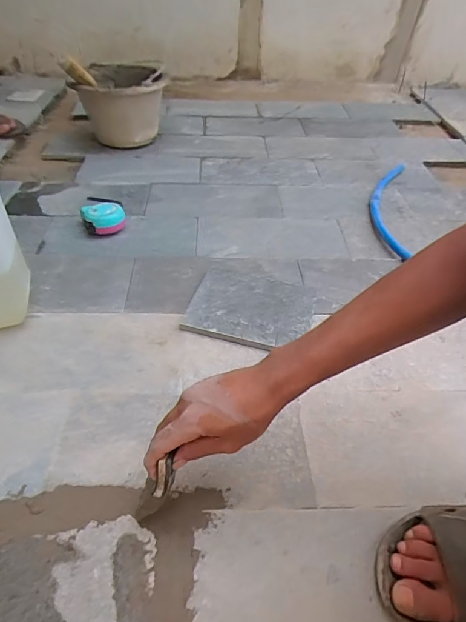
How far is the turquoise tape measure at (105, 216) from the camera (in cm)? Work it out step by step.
Edges: (80, 217), (125, 217)
Real span ~ 9.0 cm
Span in pixels = 125 - 80 = 45 px
Focal length ~ 420 px
Depth = focal length * real span / span in pixels = 420 * 9.0 / 45 = 84.0 cm
